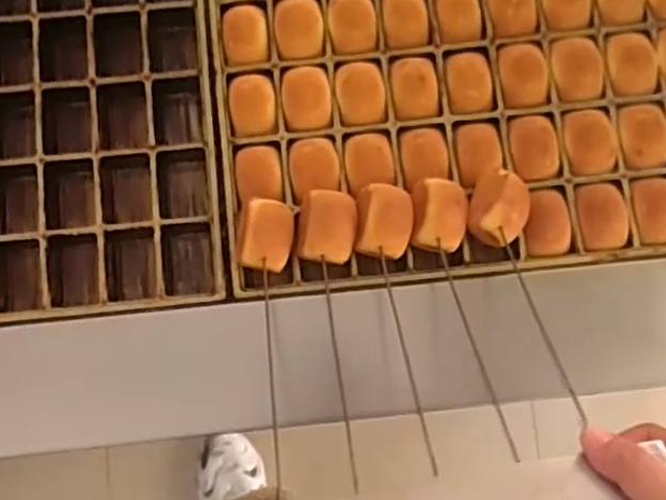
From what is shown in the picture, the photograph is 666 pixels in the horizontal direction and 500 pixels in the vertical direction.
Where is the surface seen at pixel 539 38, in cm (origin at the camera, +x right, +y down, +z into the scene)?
(18.4, -18.9, 64.2)

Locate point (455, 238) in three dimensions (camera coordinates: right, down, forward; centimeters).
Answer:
(9.9, -0.9, 57.8)

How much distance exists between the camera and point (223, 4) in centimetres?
64.0

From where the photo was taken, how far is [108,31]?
0.664 meters

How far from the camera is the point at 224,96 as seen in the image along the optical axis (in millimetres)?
628

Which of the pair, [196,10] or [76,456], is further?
[76,456]

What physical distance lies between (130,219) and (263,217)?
14.5 cm

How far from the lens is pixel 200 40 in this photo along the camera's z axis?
0.633 meters

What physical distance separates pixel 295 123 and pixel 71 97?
0.698 feet

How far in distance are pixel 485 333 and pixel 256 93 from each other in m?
0.299

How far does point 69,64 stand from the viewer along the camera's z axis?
2.160ft

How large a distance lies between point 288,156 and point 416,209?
0.398ft

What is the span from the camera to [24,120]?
65.5 centimetres

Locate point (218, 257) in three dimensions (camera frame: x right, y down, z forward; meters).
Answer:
(-0.097, 0.006, 0.604)

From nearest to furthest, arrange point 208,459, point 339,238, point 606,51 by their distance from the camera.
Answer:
1. point 339,238
2. point 606,51
3. point 208,459

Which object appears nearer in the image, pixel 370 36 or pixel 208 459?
pixel 370 36

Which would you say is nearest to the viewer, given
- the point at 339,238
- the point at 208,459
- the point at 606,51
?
the point at 339,238

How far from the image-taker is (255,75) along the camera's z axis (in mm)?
627

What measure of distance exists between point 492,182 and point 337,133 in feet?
0.462

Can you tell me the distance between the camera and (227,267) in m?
0.601

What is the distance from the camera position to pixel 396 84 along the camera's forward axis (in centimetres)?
62.6

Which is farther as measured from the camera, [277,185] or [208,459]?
[208,459]

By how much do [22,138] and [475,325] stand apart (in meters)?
0.451
